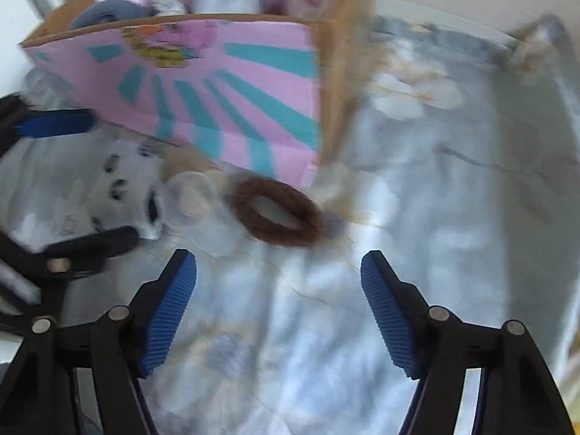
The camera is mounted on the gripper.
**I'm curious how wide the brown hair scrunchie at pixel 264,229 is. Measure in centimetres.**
Roughly 3.4 centimetres.

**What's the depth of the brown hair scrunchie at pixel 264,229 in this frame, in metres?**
Roughly 0.154 metres.

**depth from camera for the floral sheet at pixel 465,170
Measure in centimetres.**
Roughly 15.9 centimetres.

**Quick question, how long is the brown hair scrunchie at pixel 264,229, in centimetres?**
Roughly 5.5 centimetres.

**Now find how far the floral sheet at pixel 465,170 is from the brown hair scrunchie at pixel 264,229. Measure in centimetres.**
Roughly 13.3 centimetres.

